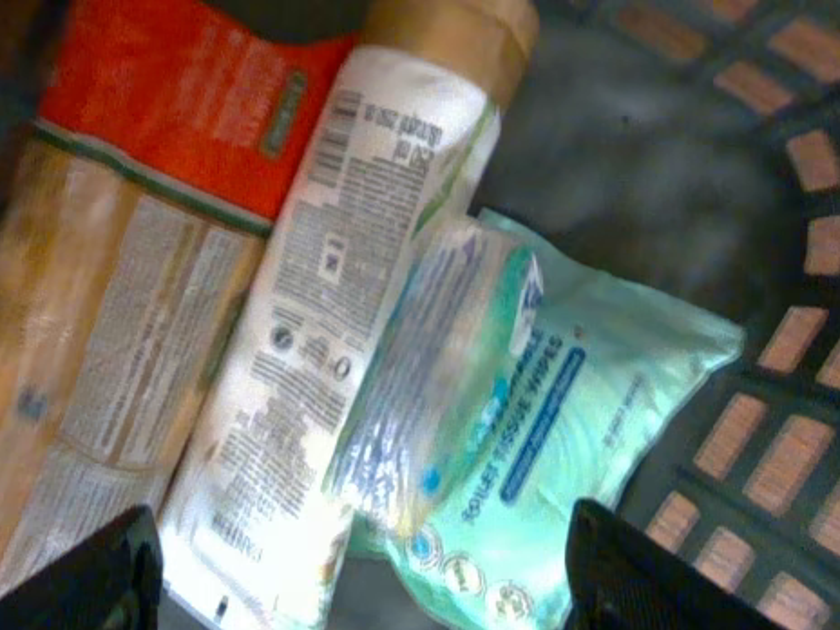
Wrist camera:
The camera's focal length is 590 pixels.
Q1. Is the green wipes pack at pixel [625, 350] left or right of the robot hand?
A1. right

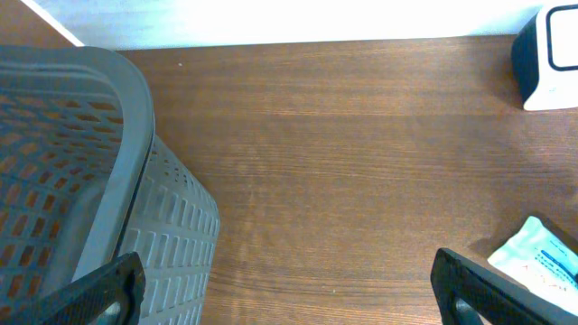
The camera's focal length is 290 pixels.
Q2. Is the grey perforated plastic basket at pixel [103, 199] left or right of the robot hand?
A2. left

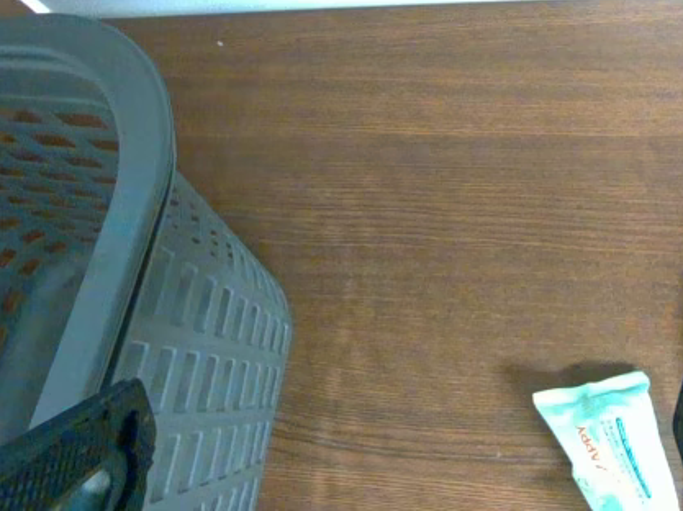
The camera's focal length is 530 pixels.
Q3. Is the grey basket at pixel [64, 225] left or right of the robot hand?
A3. left

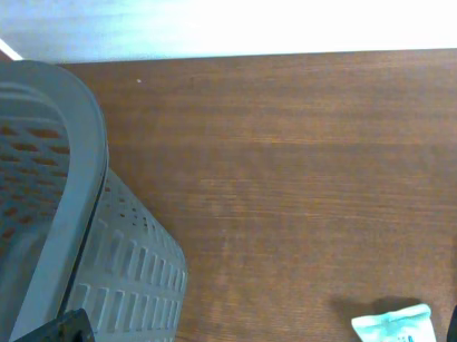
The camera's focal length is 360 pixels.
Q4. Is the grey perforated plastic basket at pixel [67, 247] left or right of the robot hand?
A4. left

